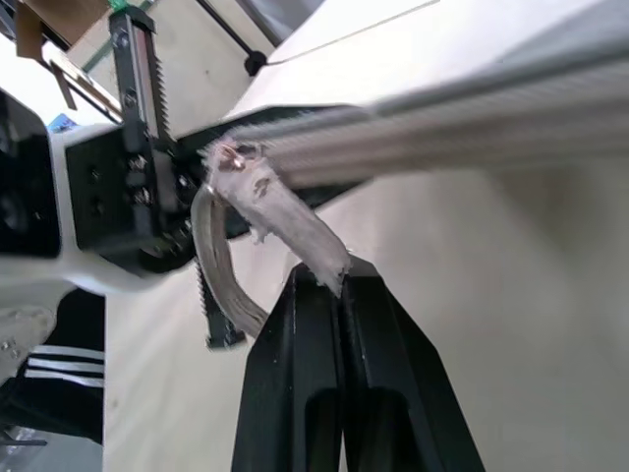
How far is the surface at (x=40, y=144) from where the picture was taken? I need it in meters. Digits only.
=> 0.126
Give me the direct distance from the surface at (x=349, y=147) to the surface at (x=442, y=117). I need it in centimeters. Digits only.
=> 1.7
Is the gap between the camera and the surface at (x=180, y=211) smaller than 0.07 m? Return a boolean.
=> false
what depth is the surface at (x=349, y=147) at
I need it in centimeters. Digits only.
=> 7.2
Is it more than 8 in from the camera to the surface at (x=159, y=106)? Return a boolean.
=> false
